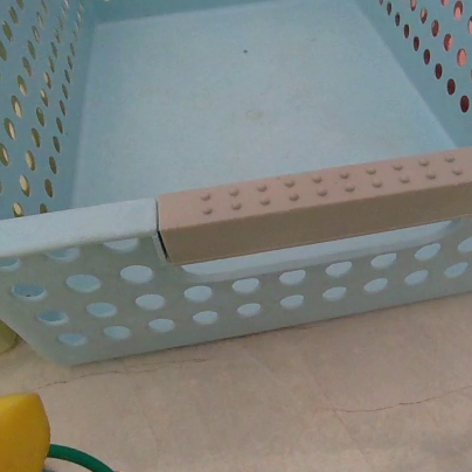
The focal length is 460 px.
**In a list sorted by increasing x-coordinate, would an object exactly at the image centre come after or before the grey studded handle at (330,201)?**
Before.

**To grab the blue basket at (51,295), should the gripper move toward the right or left side of the image?**
Left.

